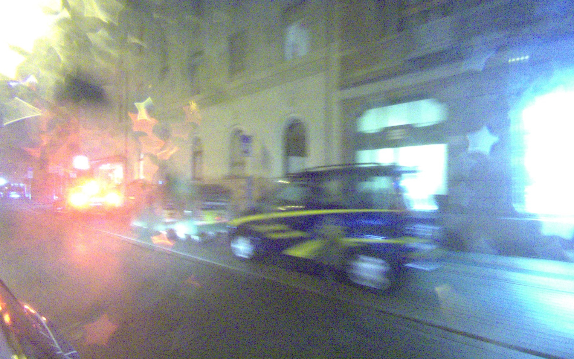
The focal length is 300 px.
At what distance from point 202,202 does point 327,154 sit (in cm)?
390

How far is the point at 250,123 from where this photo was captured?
11156 mm

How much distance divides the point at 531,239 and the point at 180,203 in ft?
24.0

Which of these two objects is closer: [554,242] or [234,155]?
[554,242]

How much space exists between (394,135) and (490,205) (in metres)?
2.63

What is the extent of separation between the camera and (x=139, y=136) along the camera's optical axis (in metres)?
17.7

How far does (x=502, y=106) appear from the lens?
602 cm

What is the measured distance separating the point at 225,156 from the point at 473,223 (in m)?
8.92

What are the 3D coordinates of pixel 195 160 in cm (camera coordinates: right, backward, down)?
(-418, -1432, -84)

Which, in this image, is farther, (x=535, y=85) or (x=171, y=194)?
(x=171, y=194)

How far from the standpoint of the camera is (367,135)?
26.7 feet

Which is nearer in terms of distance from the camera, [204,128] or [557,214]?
[557,214]

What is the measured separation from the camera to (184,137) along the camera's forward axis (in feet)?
47.1

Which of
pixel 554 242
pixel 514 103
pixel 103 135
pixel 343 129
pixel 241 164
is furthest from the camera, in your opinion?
pixel 103 135

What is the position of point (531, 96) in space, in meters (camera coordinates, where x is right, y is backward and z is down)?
(4.84, -5.80, -1.55)

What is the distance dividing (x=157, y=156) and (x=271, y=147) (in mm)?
8483

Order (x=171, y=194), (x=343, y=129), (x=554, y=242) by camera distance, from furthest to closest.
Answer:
(x=343, y=129) → (x=171, y=194) → (x=554, y=242)

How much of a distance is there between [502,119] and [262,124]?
7079mm

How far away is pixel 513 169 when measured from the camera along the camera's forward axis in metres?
5.85

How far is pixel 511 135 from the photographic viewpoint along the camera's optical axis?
233 inches

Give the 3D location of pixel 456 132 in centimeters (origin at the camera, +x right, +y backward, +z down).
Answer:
(379, -651, -98)

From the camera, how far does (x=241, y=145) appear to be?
33.9 ft

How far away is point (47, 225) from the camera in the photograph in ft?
37.6
